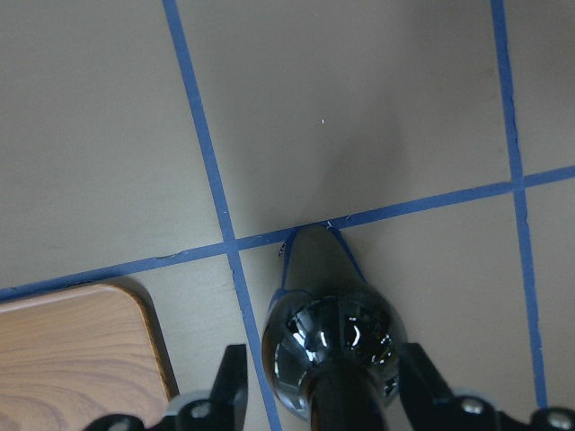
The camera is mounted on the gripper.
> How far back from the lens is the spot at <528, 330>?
14.3 inches
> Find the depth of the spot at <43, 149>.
13.1 inches
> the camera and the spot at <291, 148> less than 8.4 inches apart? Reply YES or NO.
NO
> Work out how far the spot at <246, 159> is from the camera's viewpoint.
13.2 inches
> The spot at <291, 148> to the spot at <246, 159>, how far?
1.5 inches
